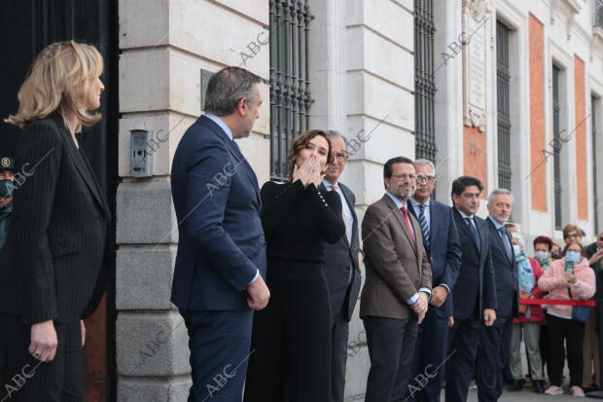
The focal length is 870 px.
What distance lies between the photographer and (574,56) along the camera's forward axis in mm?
20734

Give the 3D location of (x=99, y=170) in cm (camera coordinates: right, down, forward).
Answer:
(-146, -22, 631)

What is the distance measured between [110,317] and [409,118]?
5150 mm

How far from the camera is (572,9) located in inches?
762

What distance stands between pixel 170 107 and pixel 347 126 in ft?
10.8

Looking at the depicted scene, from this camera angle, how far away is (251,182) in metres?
4.21

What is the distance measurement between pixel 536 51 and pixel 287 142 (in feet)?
33.5

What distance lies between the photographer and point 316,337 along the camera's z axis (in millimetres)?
4652

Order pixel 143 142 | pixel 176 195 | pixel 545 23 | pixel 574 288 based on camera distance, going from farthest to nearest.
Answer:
pixel 545 23
pixel 574 288
pixel 143 142
pixel 176 195

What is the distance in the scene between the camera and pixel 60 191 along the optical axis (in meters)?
3.34

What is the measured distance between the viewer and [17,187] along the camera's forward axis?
139 inches

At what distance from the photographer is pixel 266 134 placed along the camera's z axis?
758 centimetres

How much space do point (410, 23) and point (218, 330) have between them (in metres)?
7.25

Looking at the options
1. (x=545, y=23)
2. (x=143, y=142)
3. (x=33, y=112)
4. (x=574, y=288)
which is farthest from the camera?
(x=545, y=23)

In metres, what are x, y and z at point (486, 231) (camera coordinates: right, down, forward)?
(1.69, 0.27, 7.96)

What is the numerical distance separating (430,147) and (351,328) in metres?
4.27

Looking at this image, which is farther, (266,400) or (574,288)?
(574,288)

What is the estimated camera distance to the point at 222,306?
13.1 feet

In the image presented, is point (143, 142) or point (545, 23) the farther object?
point (545, 23)

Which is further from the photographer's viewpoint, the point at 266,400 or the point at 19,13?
the point at 19,13

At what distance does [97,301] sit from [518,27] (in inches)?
549

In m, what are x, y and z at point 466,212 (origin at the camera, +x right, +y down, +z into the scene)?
(1.49, 0.11, 7.89)

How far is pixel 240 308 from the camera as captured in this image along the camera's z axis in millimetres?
4035
